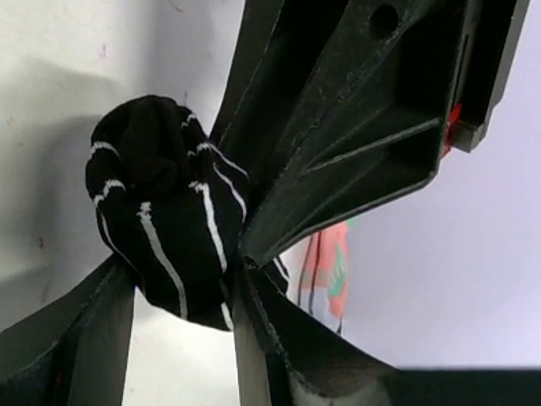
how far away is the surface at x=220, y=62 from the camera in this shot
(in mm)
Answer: The camera is separated from the surface at x=220, y=62 by 262 millimetres.
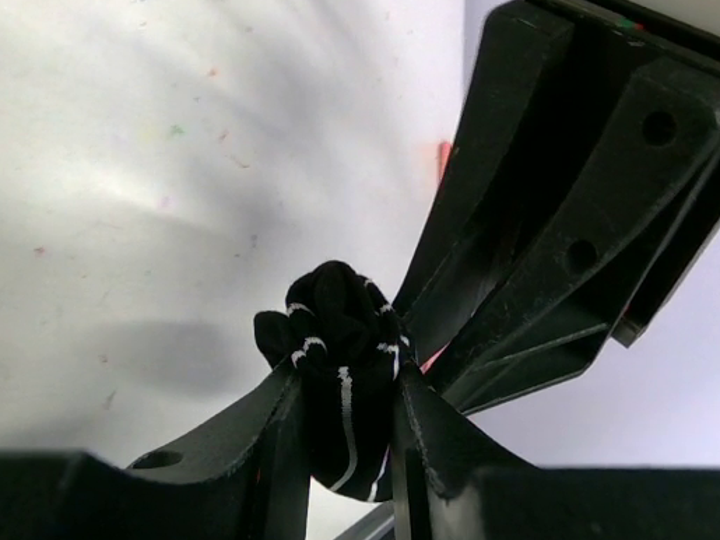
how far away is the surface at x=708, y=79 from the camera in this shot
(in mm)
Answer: The camera is separated from the surface at x=708, y=79 by 111 millimetres.
